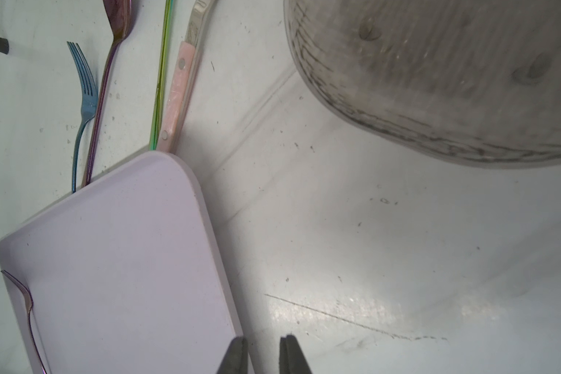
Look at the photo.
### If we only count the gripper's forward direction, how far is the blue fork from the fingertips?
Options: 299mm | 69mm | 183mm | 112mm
183mm

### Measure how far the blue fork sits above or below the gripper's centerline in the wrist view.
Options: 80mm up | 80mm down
80mm up

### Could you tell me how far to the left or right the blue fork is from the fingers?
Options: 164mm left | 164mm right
164mm left

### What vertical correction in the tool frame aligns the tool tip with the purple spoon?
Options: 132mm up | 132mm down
132mm up

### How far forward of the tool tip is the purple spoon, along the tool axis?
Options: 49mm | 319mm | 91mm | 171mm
171mm

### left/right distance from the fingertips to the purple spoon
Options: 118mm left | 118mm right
118mm left

